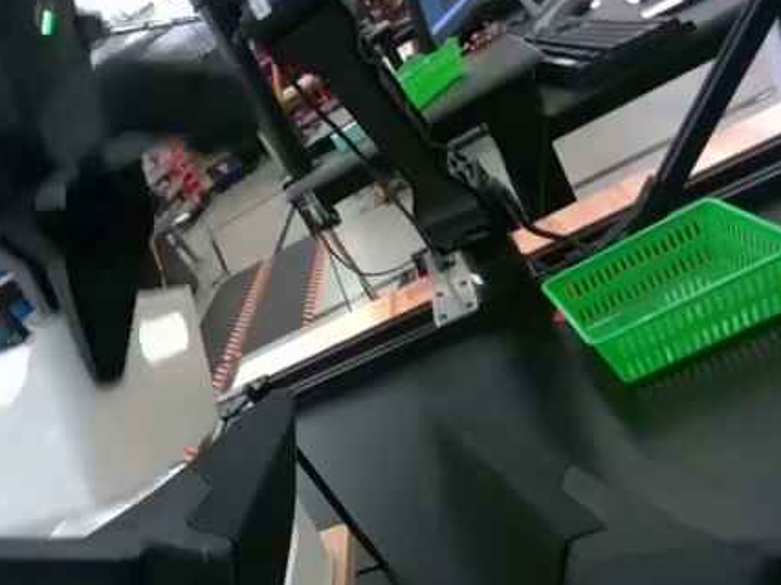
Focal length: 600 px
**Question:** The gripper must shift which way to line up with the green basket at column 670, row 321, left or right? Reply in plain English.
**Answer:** I'm going with right.

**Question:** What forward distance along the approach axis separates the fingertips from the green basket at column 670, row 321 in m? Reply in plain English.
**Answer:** That'd be 0.294 m.

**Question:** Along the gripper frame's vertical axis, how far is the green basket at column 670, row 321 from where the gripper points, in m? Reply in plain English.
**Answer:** Move the gripper 0.094 m down.

